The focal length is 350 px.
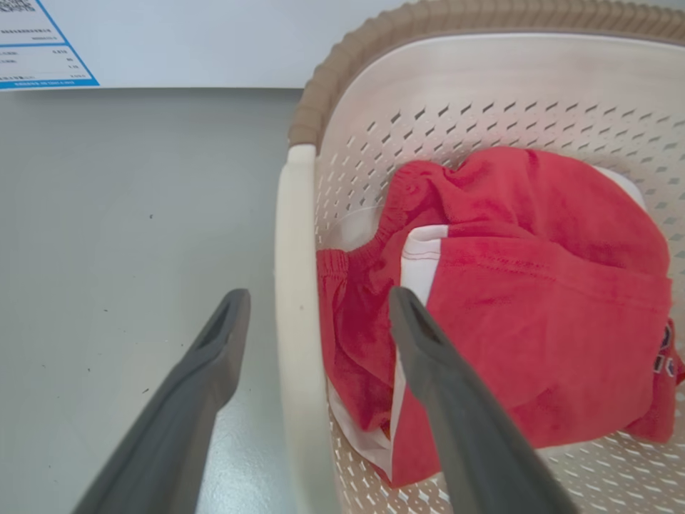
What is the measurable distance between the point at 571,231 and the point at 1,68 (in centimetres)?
35.3

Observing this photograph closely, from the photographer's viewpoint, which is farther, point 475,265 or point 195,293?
point 195,293

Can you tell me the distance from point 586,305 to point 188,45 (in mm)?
257

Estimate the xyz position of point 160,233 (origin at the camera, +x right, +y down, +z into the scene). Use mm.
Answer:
(-130, -17, 245)

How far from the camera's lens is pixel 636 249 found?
0.199m

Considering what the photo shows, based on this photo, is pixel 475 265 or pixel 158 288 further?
pixel 158 288

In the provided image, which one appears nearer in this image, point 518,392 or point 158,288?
point 518,392

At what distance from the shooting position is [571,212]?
20.2 centimetres

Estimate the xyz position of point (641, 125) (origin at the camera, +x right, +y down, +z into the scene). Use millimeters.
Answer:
(165, -73, 195)

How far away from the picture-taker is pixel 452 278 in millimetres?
174

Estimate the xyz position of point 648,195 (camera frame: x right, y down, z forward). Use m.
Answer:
(0.198, -0.040, 0.229)

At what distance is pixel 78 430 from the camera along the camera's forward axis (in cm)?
20.9

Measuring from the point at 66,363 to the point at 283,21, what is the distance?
0.250m

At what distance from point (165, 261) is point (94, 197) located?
0.230ft

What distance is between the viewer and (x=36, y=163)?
0.238 metres

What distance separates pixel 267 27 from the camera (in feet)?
0.617

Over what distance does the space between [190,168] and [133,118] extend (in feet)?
0.183

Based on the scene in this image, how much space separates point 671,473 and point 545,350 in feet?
0.458

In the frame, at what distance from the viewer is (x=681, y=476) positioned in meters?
0.203

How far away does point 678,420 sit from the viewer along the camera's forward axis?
0.225 meters

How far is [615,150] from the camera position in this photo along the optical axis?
212 millimetres
